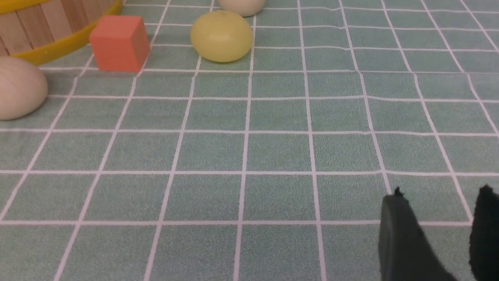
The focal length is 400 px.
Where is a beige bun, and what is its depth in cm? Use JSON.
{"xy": [16, 83], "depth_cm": 29.8}
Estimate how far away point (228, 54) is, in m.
0.36
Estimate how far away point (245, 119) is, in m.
0.32
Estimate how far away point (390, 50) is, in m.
0.39
